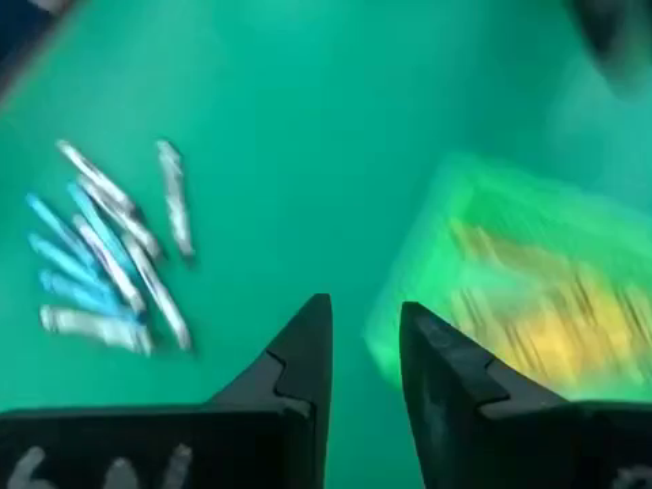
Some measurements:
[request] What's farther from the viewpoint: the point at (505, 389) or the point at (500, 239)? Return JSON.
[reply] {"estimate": "point at (500, 239)"}
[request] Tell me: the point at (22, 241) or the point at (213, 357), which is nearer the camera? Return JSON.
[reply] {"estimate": "point at (213, 357)"}
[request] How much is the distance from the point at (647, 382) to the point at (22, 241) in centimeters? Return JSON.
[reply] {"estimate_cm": 40.2}
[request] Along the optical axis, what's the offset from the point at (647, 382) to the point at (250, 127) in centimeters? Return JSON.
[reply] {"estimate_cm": 9.0}
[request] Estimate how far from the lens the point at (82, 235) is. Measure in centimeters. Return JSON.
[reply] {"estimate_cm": 30.7}
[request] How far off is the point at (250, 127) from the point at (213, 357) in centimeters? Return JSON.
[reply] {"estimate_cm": 16.3}
